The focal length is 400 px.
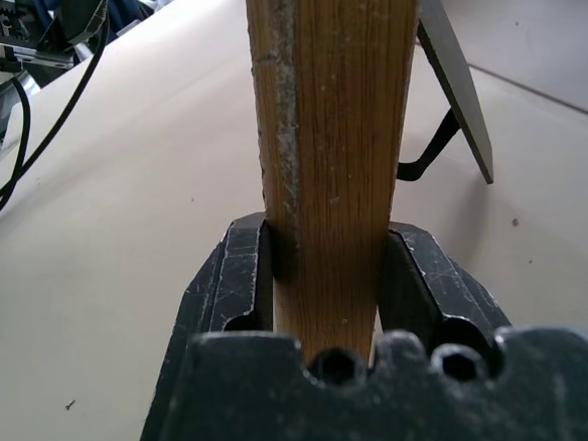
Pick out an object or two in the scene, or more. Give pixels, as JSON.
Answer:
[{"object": "fold-out stand", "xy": [455, 80]}]

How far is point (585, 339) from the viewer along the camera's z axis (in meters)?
0.062

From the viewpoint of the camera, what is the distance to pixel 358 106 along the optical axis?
7.4cm

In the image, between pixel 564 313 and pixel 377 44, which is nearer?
pixel 377 44

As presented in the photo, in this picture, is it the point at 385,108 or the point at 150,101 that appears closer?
the point at 385,108

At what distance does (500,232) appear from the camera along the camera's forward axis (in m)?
0.161

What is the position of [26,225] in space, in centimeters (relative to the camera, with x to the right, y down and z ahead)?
(-22.8, 0.4, 33.5)

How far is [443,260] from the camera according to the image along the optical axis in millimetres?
77

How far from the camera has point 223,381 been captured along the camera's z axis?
0.190ft

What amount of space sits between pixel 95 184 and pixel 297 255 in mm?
302

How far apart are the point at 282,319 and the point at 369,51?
69mm

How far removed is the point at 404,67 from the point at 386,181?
0.022 metres

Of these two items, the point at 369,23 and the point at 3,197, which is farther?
the point at 3,197

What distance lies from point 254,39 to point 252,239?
0.129 ft

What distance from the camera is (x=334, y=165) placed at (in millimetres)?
79

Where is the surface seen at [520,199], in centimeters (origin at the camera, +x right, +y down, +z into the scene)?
(9.6, -0.9, 16.8)

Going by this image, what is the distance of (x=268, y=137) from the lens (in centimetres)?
7.8

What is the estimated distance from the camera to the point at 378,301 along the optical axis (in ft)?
0.329
